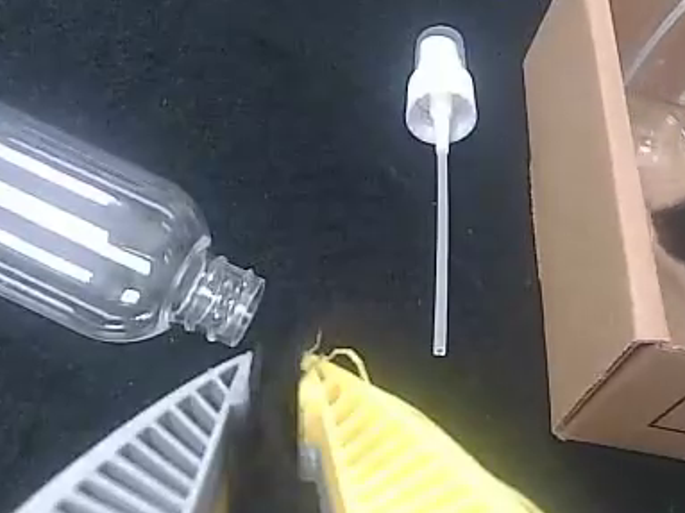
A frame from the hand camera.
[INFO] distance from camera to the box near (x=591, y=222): 22 cm
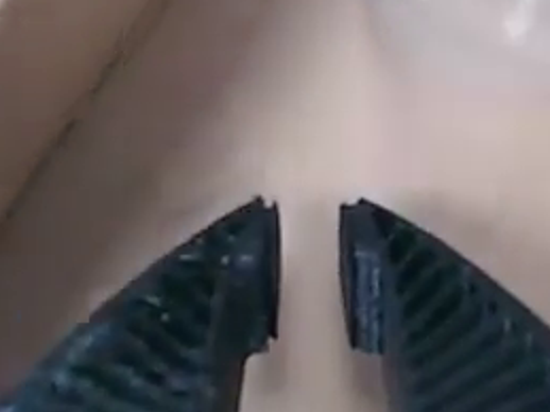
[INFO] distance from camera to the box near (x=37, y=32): 10 cm
